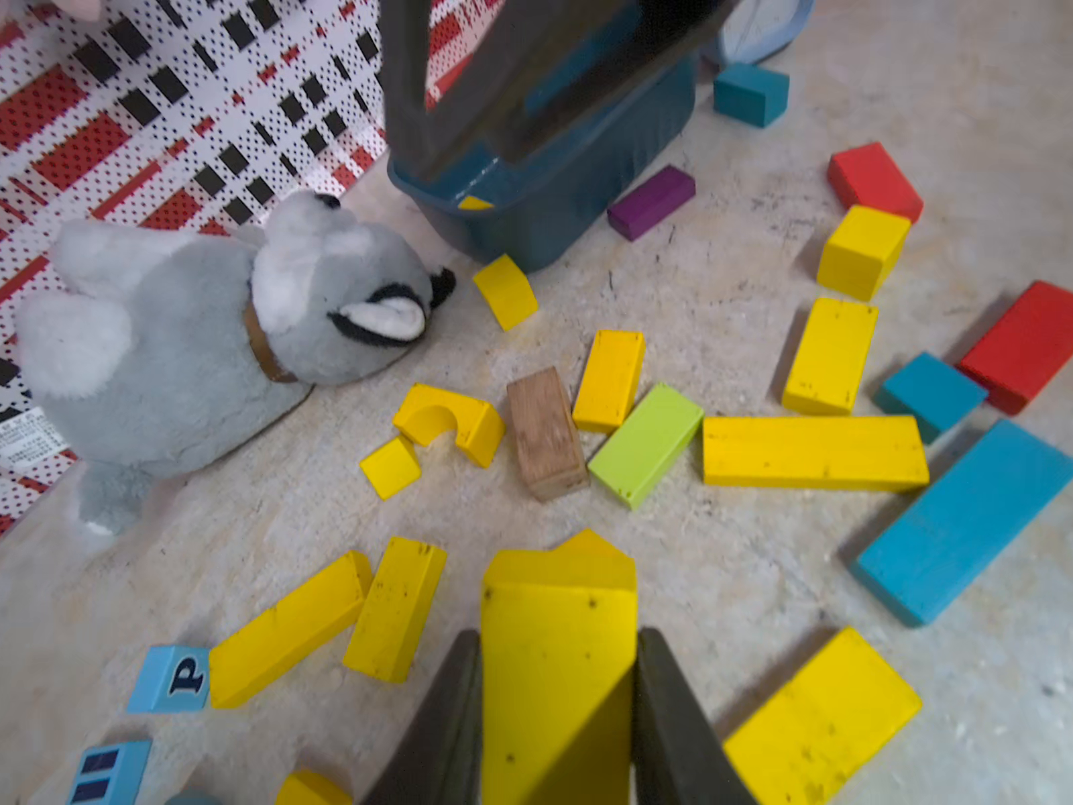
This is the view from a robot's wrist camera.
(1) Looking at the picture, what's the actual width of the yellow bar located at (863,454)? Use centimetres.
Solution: 3.1
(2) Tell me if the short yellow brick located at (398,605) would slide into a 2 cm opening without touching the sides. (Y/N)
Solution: N.
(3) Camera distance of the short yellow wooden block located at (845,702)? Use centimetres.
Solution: 16.3
